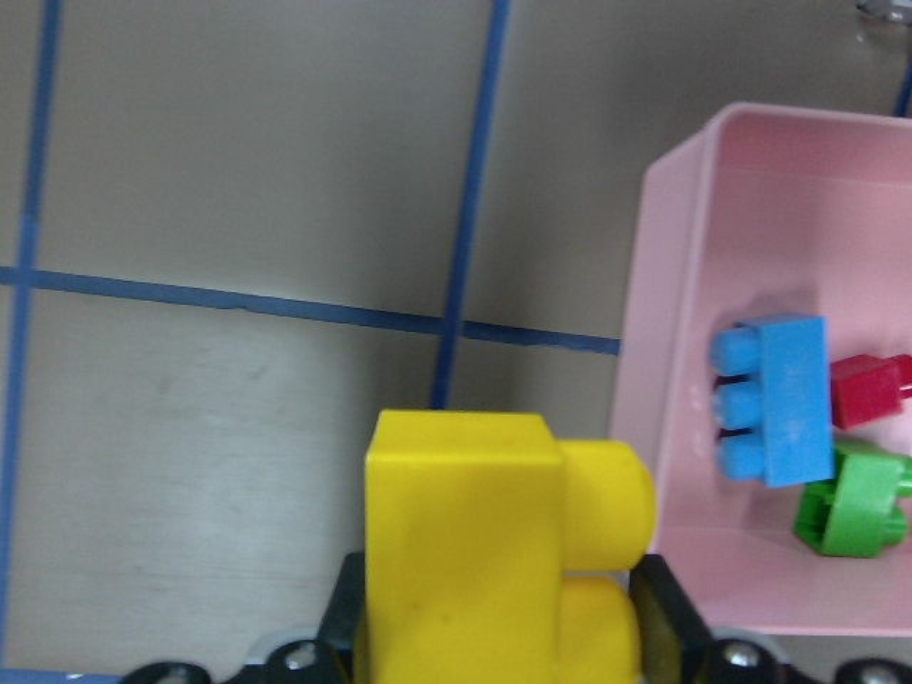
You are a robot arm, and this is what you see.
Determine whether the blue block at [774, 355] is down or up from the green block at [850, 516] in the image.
Up.

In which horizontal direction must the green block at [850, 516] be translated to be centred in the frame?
Left.

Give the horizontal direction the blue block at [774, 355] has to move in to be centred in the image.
Left.

